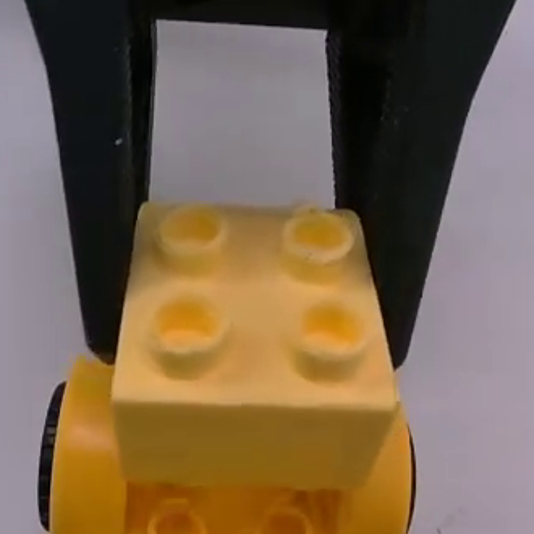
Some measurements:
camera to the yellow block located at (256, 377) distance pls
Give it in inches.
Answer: It's 2.9 inches away.
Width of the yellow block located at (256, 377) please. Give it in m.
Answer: That'd be about 0.032 meters.
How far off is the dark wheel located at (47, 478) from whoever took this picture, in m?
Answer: I'd estimate 0.102 meters.
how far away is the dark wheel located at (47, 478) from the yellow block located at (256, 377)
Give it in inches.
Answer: Just about 1.8 inches.
